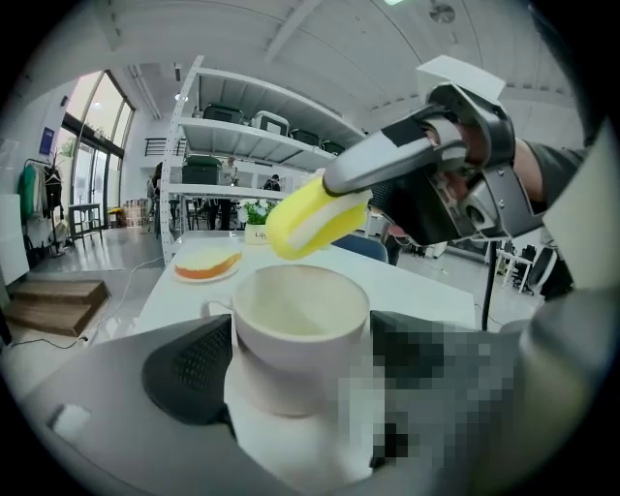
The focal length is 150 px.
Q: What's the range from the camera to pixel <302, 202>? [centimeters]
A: 10.7 cm
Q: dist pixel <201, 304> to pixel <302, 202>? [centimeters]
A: 20.4 cm
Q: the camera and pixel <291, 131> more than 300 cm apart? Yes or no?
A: no
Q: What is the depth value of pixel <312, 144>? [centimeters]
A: 116.6 cm
